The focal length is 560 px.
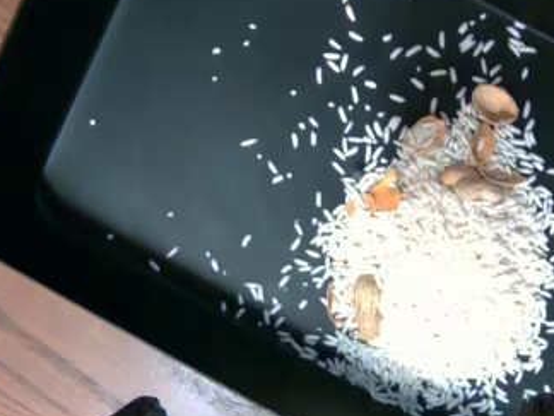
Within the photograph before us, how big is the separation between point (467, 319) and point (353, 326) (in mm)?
49

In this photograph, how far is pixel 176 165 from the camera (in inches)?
9.76

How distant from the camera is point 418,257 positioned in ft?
0.735

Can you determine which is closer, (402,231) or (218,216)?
(402,231)

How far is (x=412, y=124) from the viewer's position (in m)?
0.226

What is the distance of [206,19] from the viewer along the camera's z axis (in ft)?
0.791

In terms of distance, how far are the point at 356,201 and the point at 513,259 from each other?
0.069m

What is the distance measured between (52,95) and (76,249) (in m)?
0.066

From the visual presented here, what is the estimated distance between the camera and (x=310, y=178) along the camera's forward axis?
23.7 cm

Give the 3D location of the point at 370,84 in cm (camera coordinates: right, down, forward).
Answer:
(3.9, -5.1, 22.9)

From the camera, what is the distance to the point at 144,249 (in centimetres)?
25.4

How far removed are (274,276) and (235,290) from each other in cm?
1.9

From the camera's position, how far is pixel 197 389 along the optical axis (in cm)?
25.7

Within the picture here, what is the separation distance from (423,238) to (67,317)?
166 mm

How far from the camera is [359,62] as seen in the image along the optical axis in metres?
0.229

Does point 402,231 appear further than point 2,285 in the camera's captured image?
No

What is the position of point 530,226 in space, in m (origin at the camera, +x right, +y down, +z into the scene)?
(0.105, 0.008, 0.218)

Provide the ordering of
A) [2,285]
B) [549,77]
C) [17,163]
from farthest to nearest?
[2,285], [17,163], [549,77]

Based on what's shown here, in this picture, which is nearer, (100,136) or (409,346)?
(409,346)

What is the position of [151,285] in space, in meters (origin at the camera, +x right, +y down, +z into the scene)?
(-0.054, 0.034, 0.251)

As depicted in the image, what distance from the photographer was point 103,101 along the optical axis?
0.252m

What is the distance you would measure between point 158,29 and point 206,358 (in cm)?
13.8

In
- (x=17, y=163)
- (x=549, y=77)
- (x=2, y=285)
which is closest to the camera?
(x=549, y=77)
